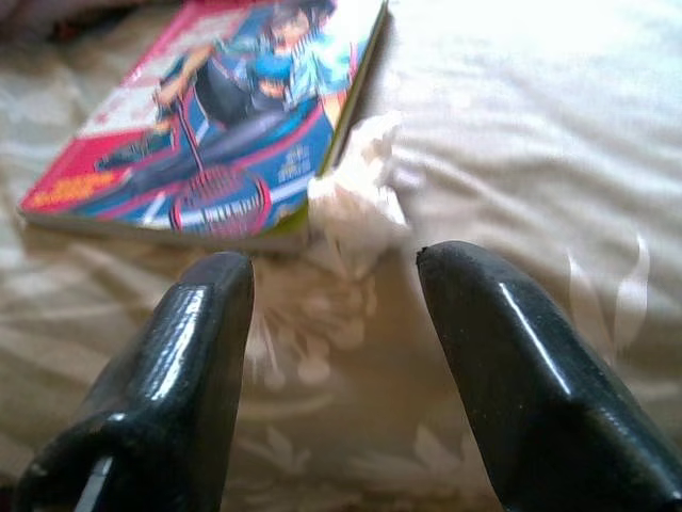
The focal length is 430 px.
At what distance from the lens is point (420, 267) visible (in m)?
0.131

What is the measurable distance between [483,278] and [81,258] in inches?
6.37

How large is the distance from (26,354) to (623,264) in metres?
0.215

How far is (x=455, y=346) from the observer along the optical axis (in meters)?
0.091

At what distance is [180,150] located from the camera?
18.1cm

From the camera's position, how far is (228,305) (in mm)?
72

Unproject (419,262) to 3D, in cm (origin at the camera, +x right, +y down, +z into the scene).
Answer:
(2.4, 0.3, 13.0)

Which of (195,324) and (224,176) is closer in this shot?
(195,324)

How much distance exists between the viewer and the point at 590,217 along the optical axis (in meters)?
0.137

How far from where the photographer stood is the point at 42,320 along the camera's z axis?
0.167 m

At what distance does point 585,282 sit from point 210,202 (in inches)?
5.11

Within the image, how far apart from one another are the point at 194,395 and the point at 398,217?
94 millimetres

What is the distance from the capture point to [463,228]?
14.0cm

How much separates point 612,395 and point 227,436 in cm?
5.8

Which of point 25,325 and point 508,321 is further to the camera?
point 25,325

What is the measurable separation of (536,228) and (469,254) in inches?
2.55

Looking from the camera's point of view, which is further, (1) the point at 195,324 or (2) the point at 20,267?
(2) the point at 20,267

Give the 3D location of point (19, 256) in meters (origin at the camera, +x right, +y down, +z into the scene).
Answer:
(-0.135, 0.001, 0.179)

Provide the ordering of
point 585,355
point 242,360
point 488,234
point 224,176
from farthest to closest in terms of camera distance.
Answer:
point 224,176
point 488,234
point 242,360
point 585,355

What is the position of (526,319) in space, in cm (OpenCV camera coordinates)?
(2.8, 1.0, 6.3)

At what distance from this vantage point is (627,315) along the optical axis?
0.410ft

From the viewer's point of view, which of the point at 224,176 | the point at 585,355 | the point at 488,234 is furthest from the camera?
the point at 224,176

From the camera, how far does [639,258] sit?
0.129 metres
